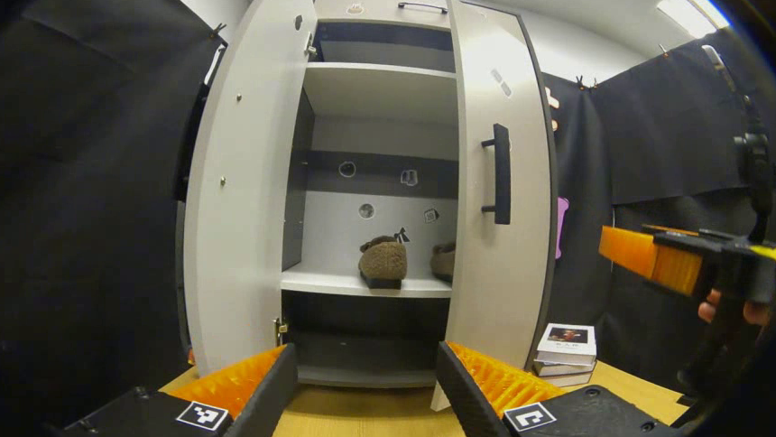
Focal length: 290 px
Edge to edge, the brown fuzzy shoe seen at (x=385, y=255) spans 77 millimeters.
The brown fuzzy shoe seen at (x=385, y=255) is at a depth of 444 millimeters.
